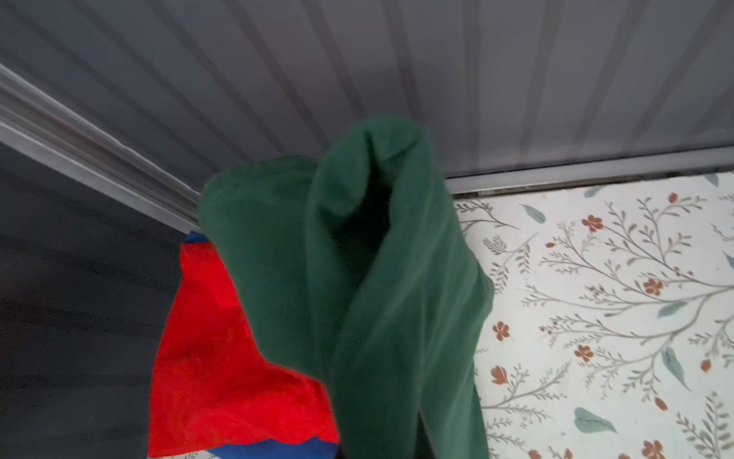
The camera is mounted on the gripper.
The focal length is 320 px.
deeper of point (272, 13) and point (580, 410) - Point (580, 410)
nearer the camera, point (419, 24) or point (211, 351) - Point (419, 24)
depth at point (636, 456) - 25.6 cm
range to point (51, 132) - 35.2 cm
